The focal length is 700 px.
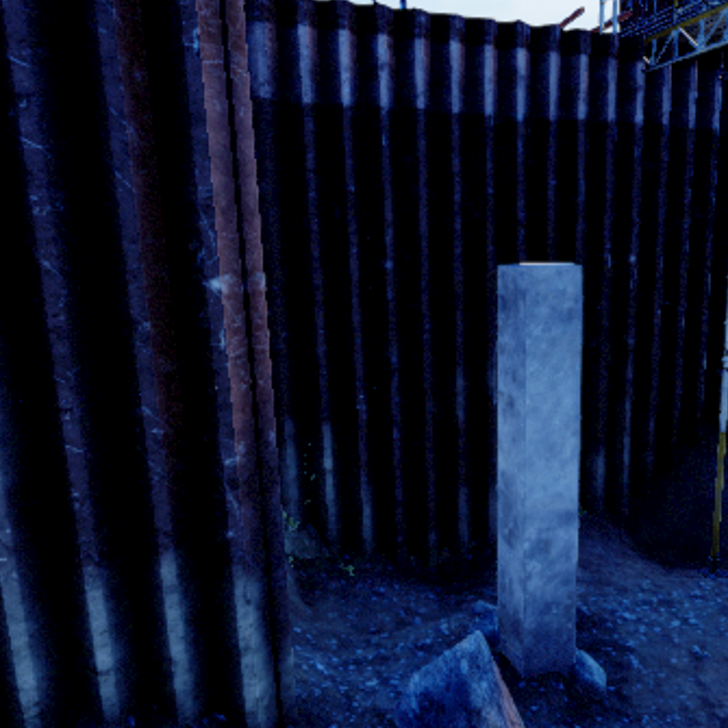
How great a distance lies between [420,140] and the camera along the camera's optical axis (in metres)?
9.48

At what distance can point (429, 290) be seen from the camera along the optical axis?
983 centimetres

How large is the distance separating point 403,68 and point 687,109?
4638 millimetres

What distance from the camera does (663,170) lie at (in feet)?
34.4

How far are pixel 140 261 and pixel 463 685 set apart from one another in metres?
3.66

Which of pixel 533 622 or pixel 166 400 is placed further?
pixel 533 622

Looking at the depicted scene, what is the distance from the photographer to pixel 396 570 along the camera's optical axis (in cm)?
1027

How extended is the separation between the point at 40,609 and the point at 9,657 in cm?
37

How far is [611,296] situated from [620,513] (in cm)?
371

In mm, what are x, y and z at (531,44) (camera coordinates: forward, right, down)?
(9809, 2435, -4512)

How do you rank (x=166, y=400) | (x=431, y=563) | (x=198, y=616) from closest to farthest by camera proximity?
1. (x=166, y=400)
2. (x=198, y=616)
3. (x=431, y=563)

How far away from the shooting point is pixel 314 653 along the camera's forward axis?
25.3ft

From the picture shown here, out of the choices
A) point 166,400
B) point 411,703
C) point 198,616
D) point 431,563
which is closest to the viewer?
point 411,703

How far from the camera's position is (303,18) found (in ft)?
29.3

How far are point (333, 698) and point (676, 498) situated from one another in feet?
23.6

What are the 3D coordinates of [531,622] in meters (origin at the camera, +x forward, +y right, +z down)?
(6.75, 1.72, 2.63)

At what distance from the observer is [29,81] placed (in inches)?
188

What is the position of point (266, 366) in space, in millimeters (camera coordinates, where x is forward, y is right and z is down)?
(5690, -719, 30)

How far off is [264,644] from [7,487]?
2.25 meters

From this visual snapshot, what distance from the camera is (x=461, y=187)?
9762mm

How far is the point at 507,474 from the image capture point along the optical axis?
686 cm

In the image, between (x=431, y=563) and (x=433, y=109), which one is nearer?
(x=433, y=109)

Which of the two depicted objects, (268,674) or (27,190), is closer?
(27,190)
